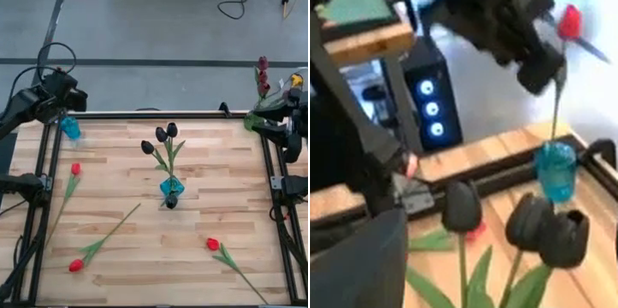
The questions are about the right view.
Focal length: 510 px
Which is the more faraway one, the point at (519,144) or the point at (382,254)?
I'd go with the point at (519,144).
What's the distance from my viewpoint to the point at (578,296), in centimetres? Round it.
It's roughly 73cm from the lens.
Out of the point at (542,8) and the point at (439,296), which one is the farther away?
The point at (542,8) sits farther back.
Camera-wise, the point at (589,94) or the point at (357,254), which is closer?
Going with the point at (357,254).
